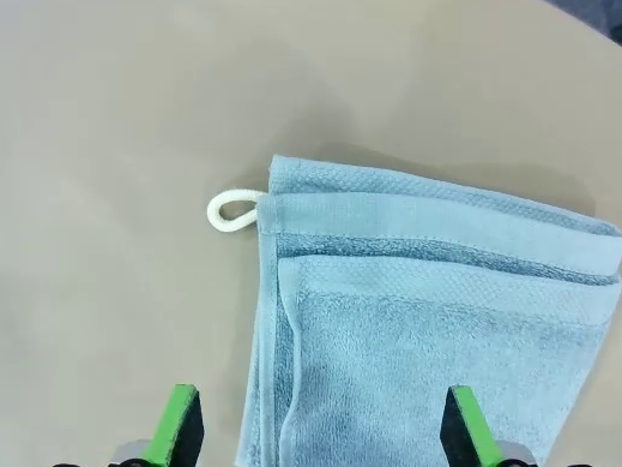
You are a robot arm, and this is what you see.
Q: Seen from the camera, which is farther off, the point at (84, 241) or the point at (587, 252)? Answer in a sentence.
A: I'd go with the point at (84, 241).
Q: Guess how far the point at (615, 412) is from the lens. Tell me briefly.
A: 20.9 cm or so.
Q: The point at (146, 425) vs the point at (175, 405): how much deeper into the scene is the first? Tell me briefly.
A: 11.6 cm behind.
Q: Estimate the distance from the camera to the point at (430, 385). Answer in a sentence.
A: It's about 20.2 cm away.
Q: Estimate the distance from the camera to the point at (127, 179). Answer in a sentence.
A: The point at (127, 179) sits about 19.5 cm away.
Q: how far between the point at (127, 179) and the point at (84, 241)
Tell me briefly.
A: approx 4.4 cm
